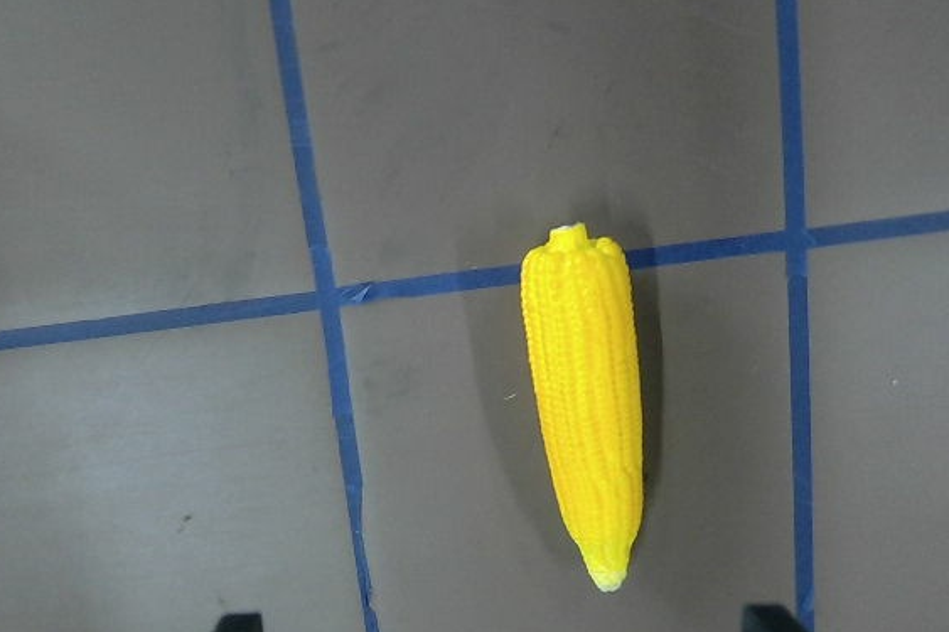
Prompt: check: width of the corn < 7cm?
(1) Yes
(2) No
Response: 1

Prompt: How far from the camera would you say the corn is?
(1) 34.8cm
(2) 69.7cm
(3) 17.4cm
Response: 1

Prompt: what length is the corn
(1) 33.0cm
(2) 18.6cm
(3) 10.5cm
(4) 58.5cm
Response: 2

